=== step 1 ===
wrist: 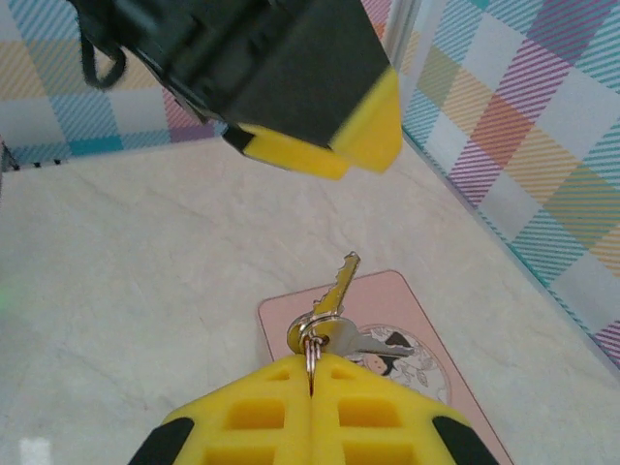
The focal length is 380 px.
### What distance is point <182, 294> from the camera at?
That's 19.3 inches.

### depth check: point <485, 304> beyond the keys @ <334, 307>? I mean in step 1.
Yes.

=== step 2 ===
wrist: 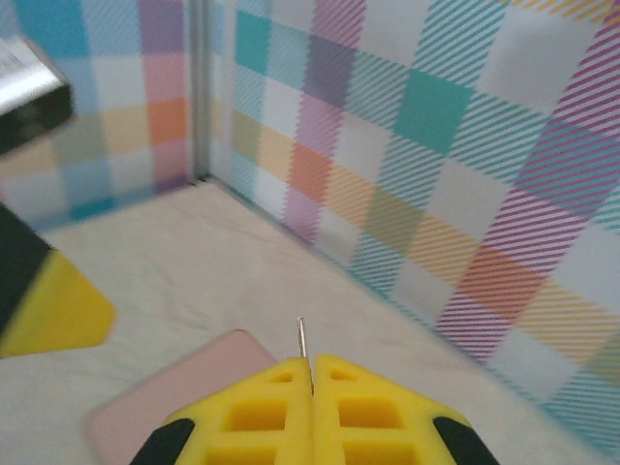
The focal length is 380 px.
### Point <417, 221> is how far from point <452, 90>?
I'd say 7.4 inches.

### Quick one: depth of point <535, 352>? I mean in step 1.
That's 19.7 inches.

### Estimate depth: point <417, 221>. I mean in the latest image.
Point <417, 221> sits about 22.2 inches away.

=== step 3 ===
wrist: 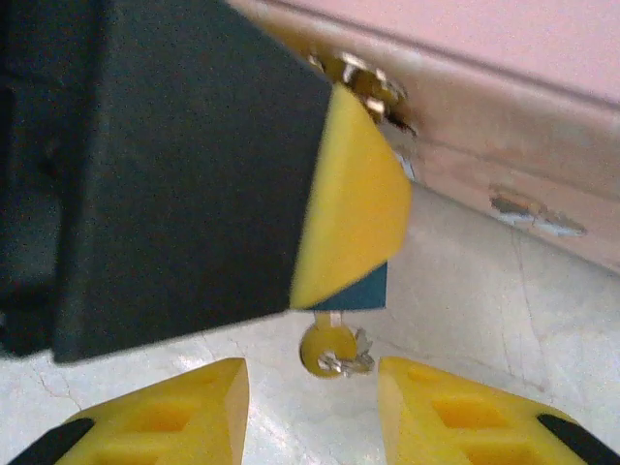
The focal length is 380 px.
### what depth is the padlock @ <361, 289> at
3.7 inches, roughly.

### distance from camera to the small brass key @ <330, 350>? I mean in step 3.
I'd estimate 4.0 inches.

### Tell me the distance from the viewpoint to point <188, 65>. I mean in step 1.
The camera is 4.5 inches from point <188, 65>.

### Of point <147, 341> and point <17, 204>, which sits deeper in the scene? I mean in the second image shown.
Point <17, 204>, it's more distant.

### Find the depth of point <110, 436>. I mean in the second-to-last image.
It's 12.7 inches away.

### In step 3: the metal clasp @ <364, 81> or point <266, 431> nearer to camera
Looks like the metal clasp @ <364, 81>.

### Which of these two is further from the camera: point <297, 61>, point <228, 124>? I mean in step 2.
Point <228, 124> is more distant.

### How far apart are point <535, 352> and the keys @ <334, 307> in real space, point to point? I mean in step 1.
About 20.3 inches apart.

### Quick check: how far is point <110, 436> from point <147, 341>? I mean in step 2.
Around 7.2 inches.

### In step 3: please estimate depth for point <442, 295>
It's about 5.4 inches away.

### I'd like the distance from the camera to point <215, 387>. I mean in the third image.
3.0 inches from the camera.

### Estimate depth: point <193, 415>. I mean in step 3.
I'd estimate 2.6 inches.

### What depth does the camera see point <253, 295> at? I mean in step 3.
About 2.4 inches.

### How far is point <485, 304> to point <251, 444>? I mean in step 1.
They're about 21.7 inches apart.

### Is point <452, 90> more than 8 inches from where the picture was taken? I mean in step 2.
Yes.

